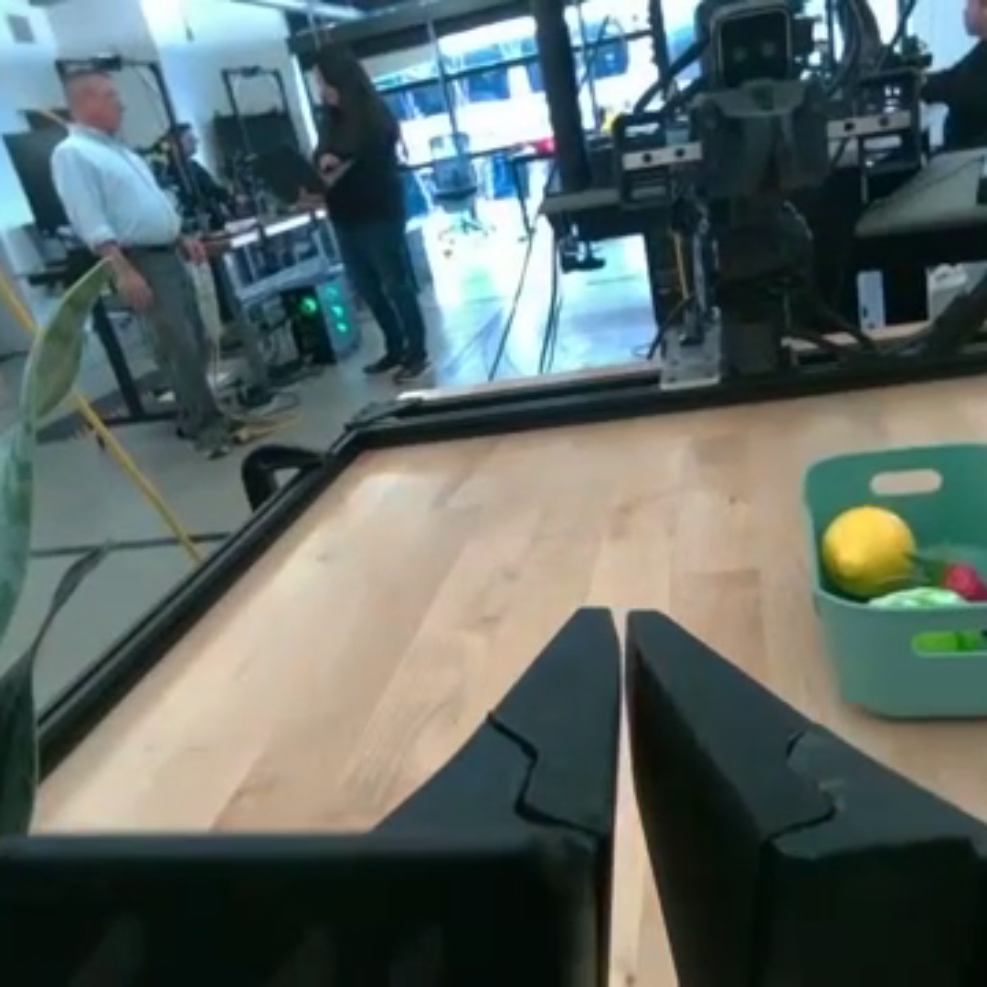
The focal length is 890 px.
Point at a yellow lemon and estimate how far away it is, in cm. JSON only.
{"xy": [870, 544], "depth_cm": 41.6}
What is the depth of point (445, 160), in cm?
436.6
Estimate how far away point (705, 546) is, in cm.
52.2
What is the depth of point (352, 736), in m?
0.416
